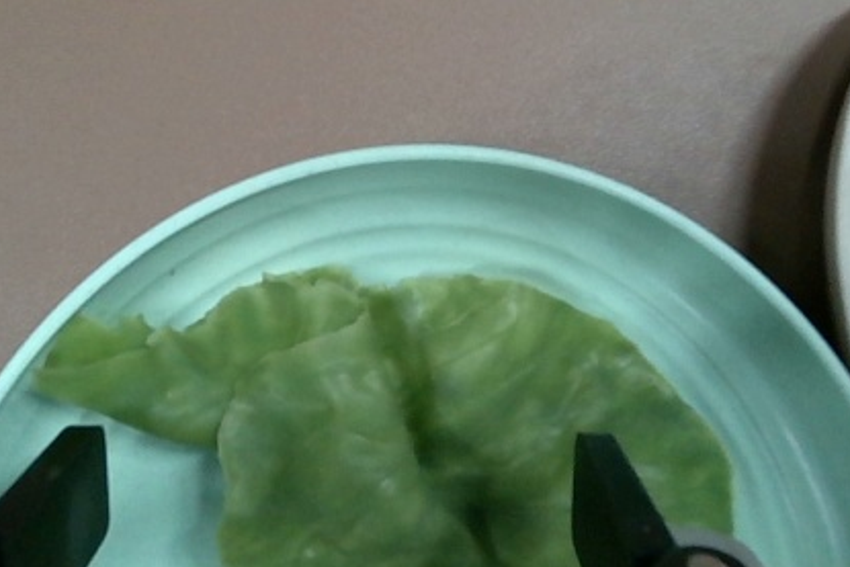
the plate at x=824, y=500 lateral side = right
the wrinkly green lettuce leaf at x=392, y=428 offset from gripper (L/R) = right 1cm
